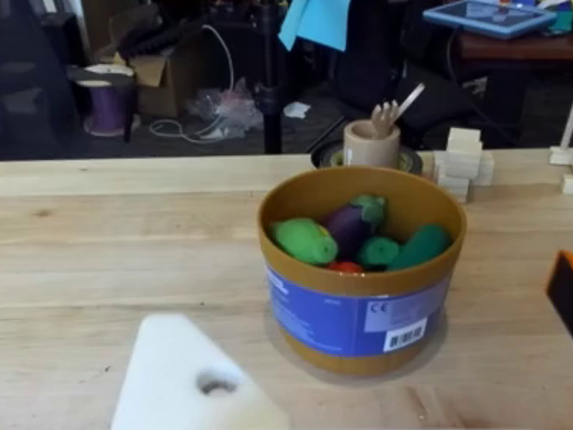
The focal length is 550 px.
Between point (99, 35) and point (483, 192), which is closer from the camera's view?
point (483, 192)

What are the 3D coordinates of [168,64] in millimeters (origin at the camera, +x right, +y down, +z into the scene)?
(-561, -712, 2677)

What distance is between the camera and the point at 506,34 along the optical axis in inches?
57.26

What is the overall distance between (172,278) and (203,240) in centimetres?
6.1

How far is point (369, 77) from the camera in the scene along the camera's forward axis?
187.7cm

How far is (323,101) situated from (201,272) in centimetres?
282.4

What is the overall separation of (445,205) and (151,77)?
8.176 feet

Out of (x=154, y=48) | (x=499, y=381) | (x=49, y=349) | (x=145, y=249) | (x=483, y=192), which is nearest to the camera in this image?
(x=499, y=381)

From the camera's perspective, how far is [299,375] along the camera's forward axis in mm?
381

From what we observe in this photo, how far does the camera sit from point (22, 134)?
4.515 feet

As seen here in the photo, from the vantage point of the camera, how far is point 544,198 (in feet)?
1.88

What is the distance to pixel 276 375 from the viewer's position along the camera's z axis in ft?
1.25

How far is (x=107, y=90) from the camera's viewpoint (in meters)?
2.21

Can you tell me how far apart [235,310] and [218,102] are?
2.55 meters

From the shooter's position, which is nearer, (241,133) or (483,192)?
(483,192)

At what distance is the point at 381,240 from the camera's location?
0.40 meters

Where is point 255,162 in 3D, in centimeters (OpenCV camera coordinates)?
(-3.7, -6.2, 66.6)
